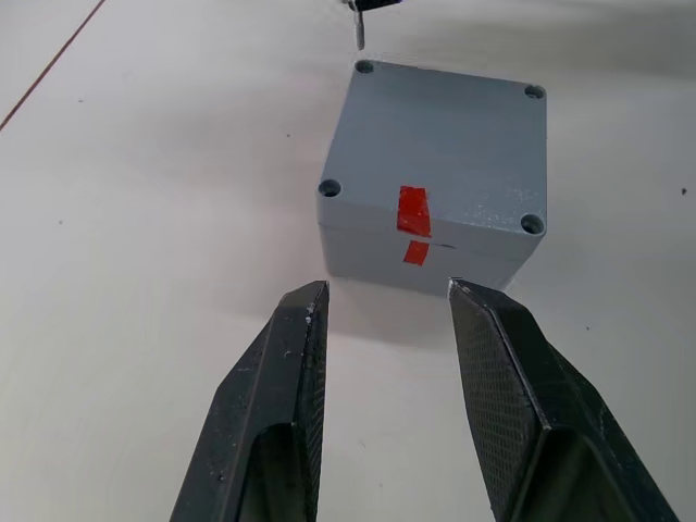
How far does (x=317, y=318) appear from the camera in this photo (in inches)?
3.01

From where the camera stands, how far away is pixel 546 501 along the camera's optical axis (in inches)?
2.43

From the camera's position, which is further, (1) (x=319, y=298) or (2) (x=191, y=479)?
(1) (x=319, y=298)

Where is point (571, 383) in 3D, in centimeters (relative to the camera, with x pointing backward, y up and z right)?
(-6.3, -1.8, 3.3)

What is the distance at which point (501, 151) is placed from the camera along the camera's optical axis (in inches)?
5.91

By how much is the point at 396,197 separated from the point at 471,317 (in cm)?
6.6

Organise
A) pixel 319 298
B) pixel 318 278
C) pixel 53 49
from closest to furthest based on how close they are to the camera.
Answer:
pixel 319 298 → pixel 318 278 → pixel 53 49

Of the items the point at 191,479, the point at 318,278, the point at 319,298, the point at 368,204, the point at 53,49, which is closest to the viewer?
the point at 191,479

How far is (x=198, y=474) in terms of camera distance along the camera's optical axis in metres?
0.054

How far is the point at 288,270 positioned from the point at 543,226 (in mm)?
106

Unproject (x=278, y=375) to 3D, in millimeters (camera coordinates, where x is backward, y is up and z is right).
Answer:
(-64, -17, -11)

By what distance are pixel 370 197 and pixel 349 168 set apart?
0.047ft

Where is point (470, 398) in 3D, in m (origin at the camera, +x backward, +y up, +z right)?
(-0.087, -0.028, 0.024)

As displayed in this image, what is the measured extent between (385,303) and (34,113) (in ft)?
0.749

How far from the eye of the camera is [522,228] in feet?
0.443

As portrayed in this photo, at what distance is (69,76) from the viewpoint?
0.841ft

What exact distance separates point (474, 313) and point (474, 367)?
0.011 meters

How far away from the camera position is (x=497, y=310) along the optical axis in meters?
0.076

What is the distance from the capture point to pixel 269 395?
61 mm

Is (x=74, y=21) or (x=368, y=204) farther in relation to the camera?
(x=74, y=21)

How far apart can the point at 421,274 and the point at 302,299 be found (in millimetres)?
94

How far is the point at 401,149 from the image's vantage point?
150mm

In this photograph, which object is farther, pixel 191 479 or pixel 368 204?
pixel 368 204
